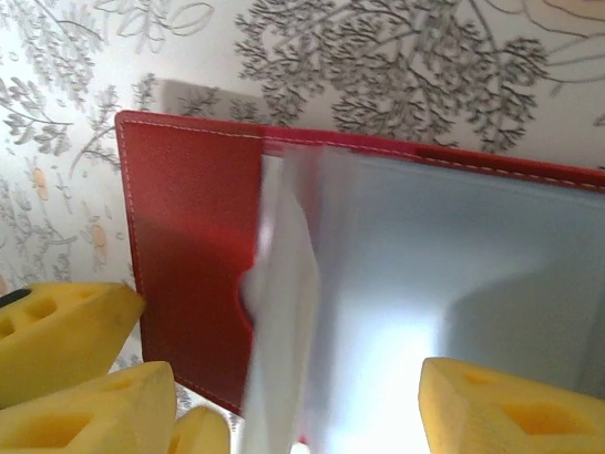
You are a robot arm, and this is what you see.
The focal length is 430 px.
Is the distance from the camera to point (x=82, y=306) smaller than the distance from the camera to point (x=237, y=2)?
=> No.
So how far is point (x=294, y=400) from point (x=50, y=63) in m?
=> 0.178 metres.
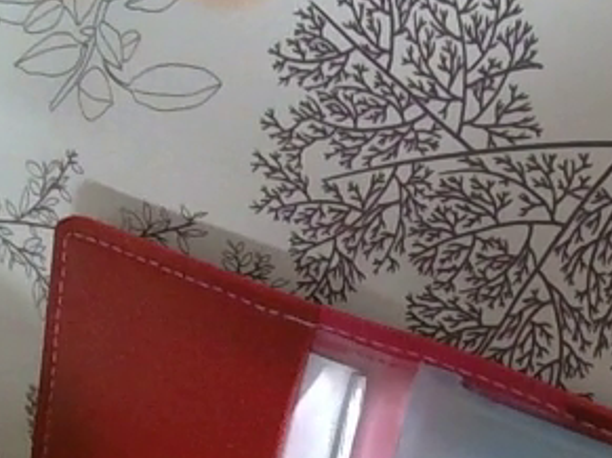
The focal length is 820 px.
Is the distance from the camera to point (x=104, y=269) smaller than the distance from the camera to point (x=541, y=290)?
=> No.
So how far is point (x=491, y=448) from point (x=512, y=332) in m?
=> 0.018 metres.
